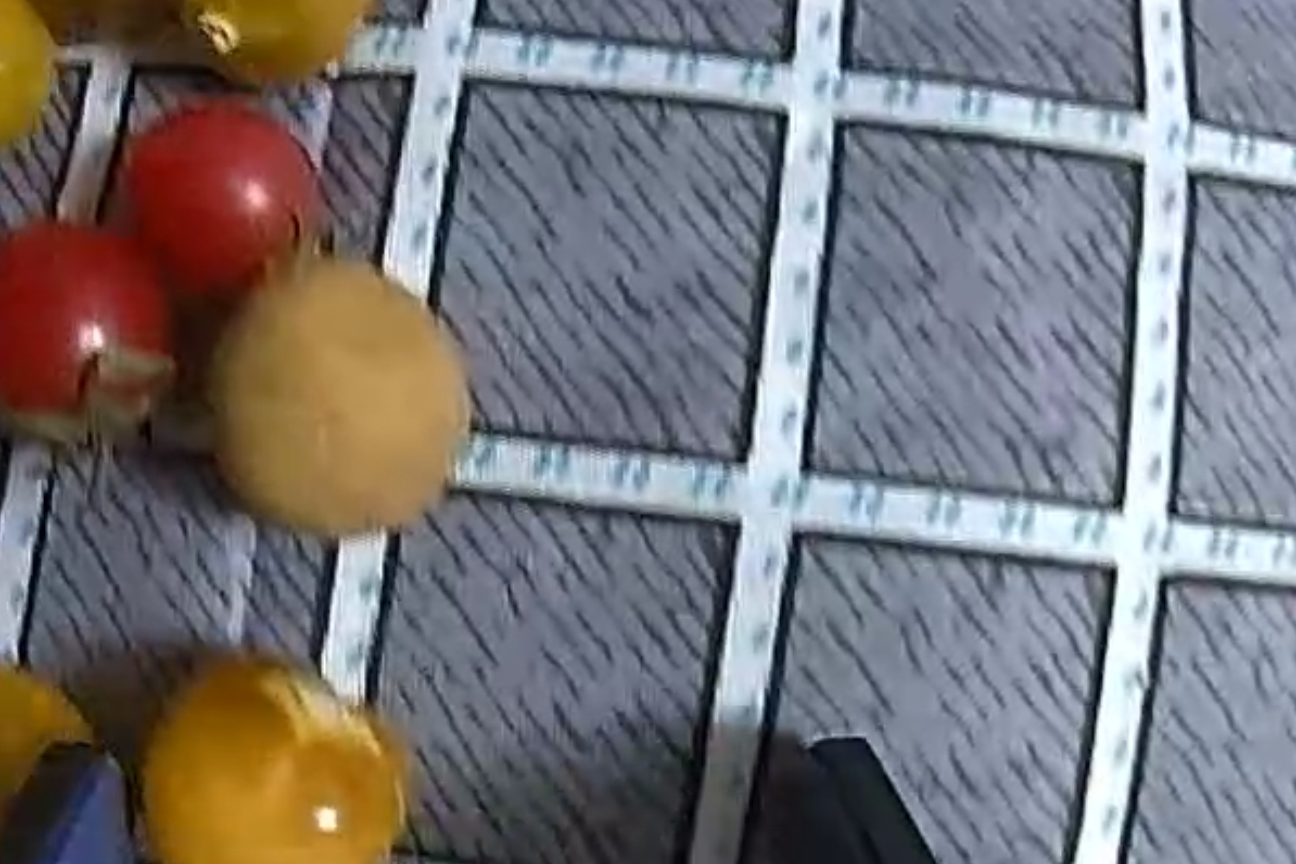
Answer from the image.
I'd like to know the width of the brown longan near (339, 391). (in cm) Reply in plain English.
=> 2.4 centimeters
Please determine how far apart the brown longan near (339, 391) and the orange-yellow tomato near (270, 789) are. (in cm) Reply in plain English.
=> Close to 3.5 centimeters.
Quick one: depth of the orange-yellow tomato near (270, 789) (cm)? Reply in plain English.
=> Roughly 11.1 centimeters.
